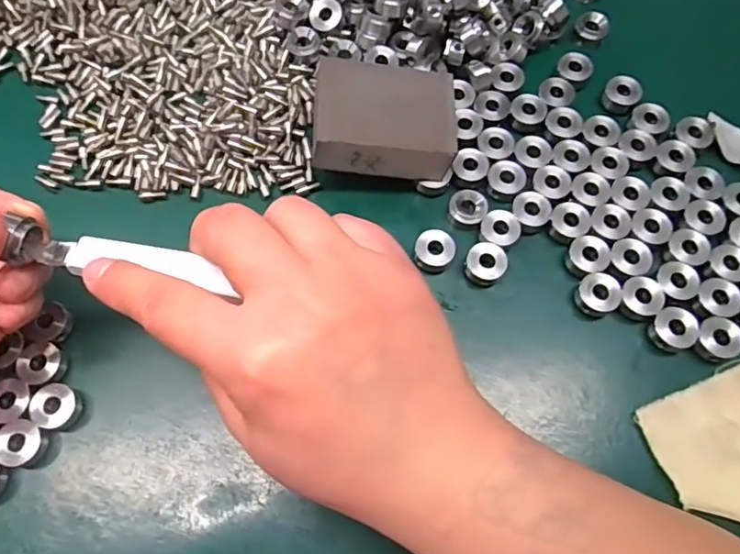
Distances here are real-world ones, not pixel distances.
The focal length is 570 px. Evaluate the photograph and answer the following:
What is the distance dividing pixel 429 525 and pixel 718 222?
0.22 metres

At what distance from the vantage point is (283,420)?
0.16 metres

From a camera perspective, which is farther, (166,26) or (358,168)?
(166,26)

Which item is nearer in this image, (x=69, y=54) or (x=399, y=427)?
(x=399, y=427)

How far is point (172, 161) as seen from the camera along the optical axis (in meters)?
0.30

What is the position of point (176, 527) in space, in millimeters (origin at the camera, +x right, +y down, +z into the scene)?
(-83, 108, 243)

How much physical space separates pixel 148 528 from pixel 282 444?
11.5cm

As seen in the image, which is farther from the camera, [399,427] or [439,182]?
[439,182]

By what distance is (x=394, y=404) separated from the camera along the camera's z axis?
17.1cm

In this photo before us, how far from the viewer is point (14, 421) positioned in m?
0.25

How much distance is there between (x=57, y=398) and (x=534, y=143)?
266 mm

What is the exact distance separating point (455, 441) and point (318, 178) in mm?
175

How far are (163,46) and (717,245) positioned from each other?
32.2cm

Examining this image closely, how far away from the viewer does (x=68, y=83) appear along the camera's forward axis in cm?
32.1

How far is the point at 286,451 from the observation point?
17.2 centimetres

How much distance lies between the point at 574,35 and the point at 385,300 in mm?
259

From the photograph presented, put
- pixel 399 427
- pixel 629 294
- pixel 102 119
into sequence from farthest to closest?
pixel 102 119
pixel 629 294
pixel 399 427

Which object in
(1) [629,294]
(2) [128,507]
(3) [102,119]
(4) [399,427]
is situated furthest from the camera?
(3) [102,119]

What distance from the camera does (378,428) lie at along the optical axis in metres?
0.17

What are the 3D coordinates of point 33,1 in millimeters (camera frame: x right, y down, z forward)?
(-202, -166, 332)

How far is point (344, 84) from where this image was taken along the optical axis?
0.28 meters

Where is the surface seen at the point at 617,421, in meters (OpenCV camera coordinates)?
(0.113, 0.066, 0.265)

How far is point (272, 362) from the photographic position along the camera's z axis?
158 millimetres
